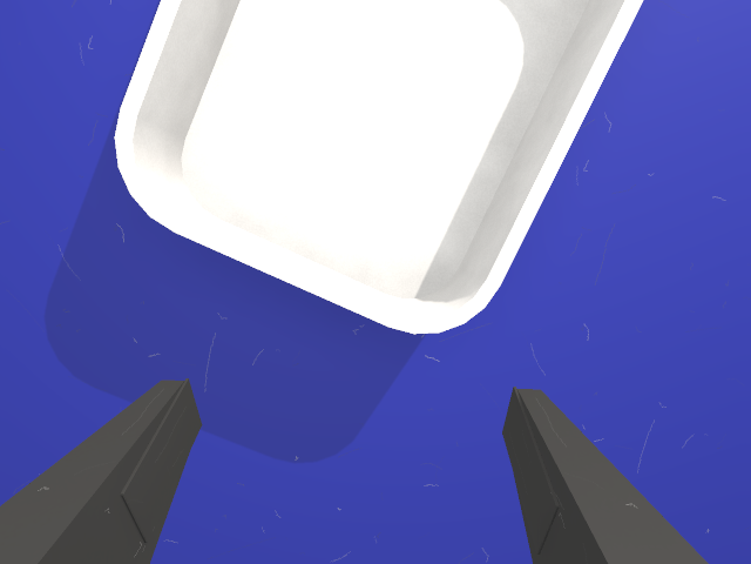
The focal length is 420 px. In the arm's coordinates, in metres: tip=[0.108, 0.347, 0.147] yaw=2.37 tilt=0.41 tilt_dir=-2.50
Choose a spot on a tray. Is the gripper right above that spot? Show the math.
Tray: at (364, 138)
Where the gripper would land: (352, 317)
Error right in the image ≈ 0.005 m
Error up in the image ≈ 0.087 m
Image right, in the arm's axes = (cos(yaw), sin(yaw)) = (cos(2.37), sin(2.37)) = (-0.717, 0.697)
Image up, in the arm's axes = (-sin(yaw), cos(yaw)) = (-0.697, -0.717)
Move = error right × image right + error up × image up = 0.005 × (-0.717, 0.697) + 0.087 × (-0.697, -0.717) = (-0.064, -0.059) m
New position = tip + move = (0.108, 0.347) + (-0.064, -0.059) = (0.044, 0.288) m
Length of the move = √((-0.064)² + (-0.059)²) = 0.087 m
Lined up (within 0.02 m)? 0.087 ≥ 0.02, so no
